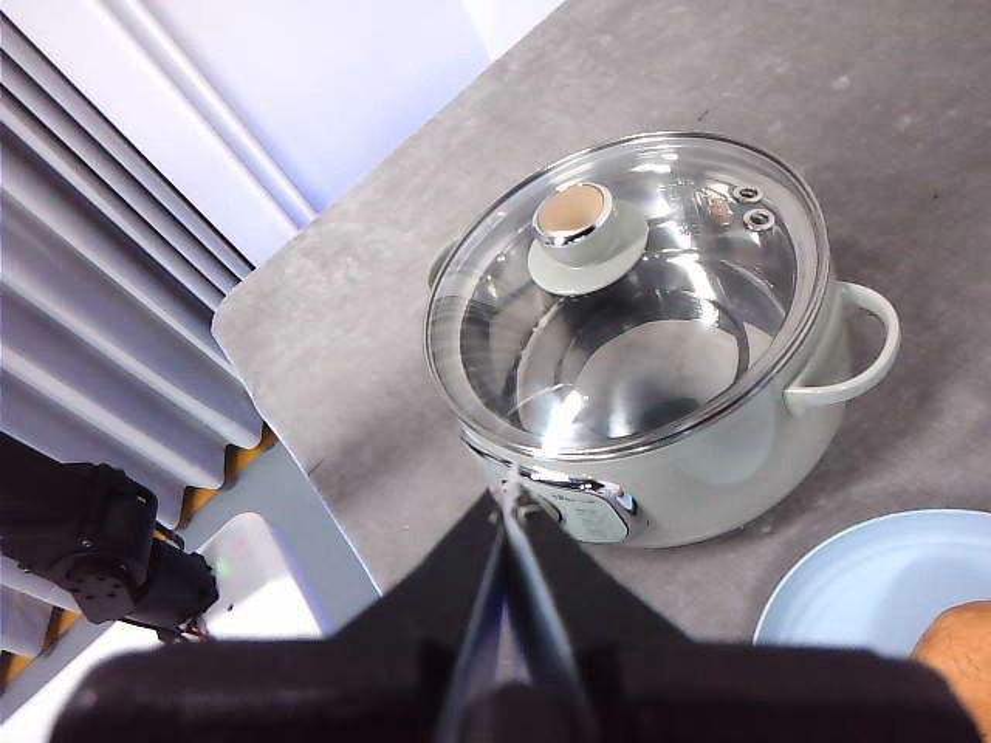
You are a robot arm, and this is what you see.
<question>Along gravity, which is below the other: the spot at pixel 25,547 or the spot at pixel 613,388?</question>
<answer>spot at pixel 613,388</answer>
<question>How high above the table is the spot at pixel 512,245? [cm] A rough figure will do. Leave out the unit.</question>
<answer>13</answer>
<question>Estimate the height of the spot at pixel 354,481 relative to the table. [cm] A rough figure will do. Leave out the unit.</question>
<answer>0</answer>
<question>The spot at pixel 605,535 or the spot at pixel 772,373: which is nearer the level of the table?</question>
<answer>spot at pixel 605,535</answer>
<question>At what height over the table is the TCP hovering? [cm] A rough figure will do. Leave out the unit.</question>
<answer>32</answer>
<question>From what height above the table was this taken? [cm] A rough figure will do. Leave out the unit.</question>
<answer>43</answer>
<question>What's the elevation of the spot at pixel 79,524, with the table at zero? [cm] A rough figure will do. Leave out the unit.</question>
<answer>17</answer>
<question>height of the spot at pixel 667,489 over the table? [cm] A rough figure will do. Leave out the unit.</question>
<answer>9</answer>
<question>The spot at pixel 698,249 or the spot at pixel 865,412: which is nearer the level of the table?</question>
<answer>spot at pixel 865,412</answer>
